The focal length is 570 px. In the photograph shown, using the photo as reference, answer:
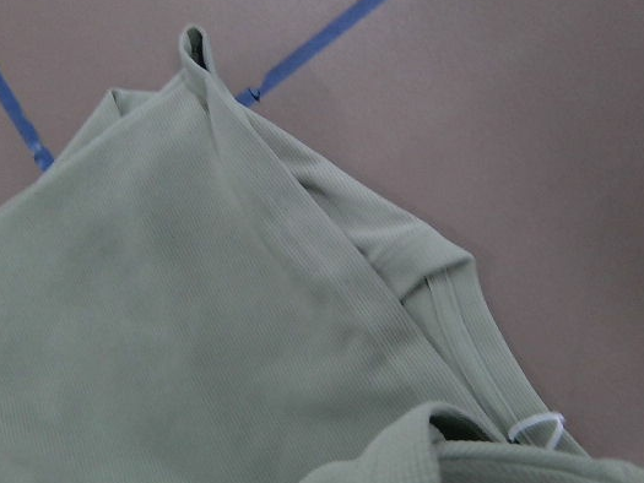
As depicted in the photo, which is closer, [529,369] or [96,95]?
[529,369]

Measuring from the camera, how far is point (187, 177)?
0.325 meters

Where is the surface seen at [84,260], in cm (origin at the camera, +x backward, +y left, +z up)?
(-32.8, 13.7, -1.1)

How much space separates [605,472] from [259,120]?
0.233m

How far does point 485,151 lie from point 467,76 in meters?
0.043

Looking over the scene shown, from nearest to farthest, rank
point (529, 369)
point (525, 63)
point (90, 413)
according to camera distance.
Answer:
point (529, 369)
point (525, 63)
point (90, 413)

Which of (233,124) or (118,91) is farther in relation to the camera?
(118,91)

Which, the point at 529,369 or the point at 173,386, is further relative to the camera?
the point at 173,386

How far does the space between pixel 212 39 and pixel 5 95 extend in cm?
14.0

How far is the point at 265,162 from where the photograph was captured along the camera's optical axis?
1.031 ft

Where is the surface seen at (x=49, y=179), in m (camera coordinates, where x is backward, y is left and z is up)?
(-0.341, 0.163, 0.037)

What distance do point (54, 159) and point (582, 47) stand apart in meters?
0.306

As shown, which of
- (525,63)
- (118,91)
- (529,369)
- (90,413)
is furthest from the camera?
(118,91)

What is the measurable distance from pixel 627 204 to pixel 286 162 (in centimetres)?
17.6

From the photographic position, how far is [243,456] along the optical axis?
0.978ft

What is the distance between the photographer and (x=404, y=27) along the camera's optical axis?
312 mm

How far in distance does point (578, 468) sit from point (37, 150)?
33.2 centimetres

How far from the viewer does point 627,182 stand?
27.9cm

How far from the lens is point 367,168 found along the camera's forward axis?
1.003 ft

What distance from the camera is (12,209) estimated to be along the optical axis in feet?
1.123

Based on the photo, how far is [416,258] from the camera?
11.36 inches

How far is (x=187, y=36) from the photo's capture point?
13.16 inches

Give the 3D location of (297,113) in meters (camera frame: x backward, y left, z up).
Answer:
(-0.316, 0.014, 0.072)
